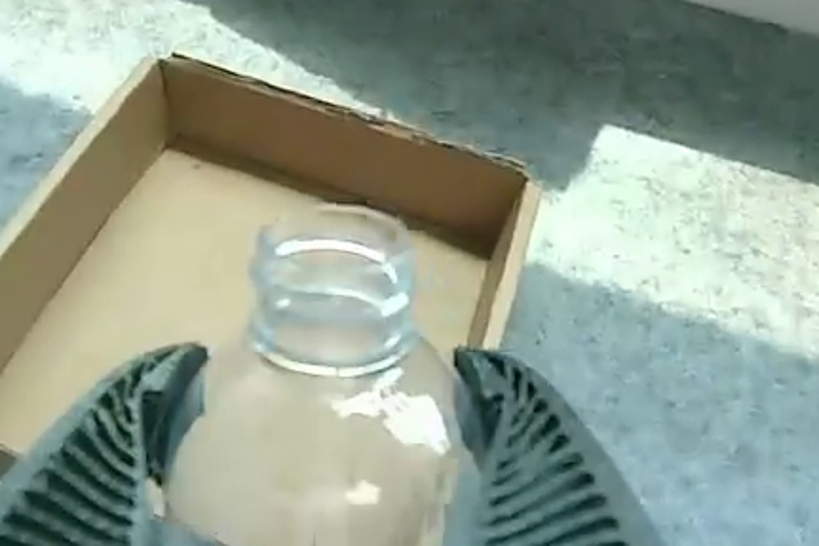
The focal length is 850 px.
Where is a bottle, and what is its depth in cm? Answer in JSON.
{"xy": [322, 467], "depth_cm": 9.7}
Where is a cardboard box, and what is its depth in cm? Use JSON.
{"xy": [122, 257], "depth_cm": 30.7}
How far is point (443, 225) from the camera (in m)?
0.331
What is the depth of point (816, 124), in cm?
39.4
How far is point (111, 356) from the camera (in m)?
0.283
